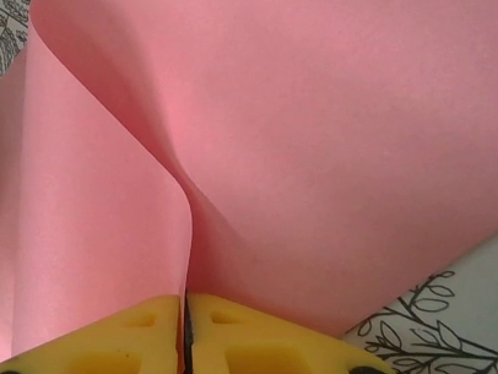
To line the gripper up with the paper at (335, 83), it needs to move 1.0 inches to the right.
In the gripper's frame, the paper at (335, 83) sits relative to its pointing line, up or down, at 1.7 inches up.
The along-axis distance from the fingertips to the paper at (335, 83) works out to 0.4 inches.
